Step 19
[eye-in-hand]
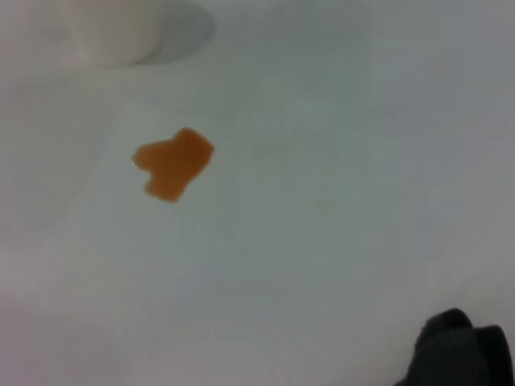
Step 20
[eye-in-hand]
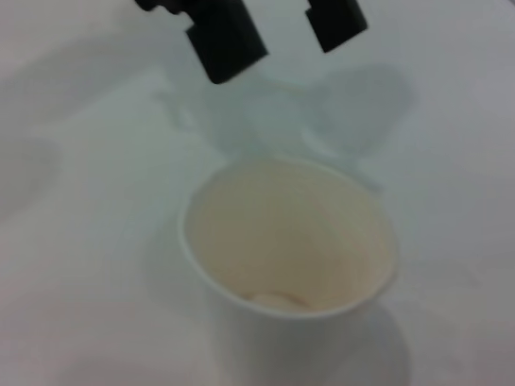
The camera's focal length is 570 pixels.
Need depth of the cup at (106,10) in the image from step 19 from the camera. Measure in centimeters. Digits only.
32.7
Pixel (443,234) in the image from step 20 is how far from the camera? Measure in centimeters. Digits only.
31.4
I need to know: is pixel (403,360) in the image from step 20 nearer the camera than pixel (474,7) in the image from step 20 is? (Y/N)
Y
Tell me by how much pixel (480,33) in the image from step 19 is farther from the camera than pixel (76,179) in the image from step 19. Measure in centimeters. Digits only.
5.6
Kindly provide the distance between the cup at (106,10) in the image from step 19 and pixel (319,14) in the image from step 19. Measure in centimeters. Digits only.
14.3
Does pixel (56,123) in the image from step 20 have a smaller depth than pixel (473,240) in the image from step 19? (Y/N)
N
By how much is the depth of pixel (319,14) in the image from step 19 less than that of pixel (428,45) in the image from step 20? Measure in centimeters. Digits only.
5.9
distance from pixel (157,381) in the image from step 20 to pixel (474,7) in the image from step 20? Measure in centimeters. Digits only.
41.1
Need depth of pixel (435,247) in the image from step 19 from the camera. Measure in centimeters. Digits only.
26.7
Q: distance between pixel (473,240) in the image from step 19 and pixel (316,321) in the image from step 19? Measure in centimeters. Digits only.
8.6
